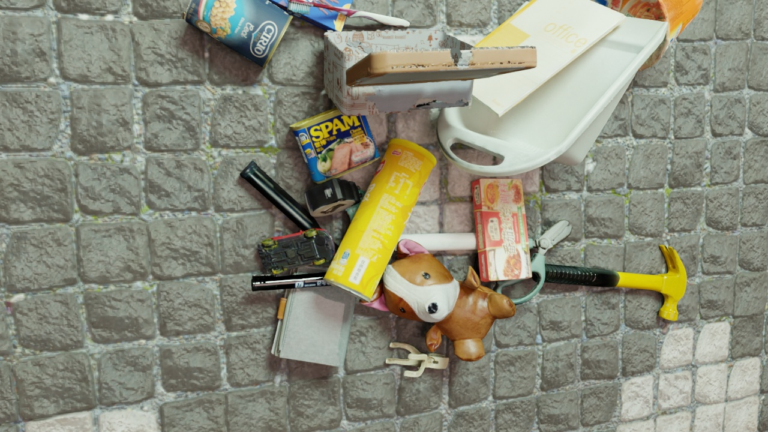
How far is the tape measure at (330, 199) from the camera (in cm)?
74.2
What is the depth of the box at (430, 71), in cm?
64.8
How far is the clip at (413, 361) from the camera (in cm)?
83.5
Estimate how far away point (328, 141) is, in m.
0.715
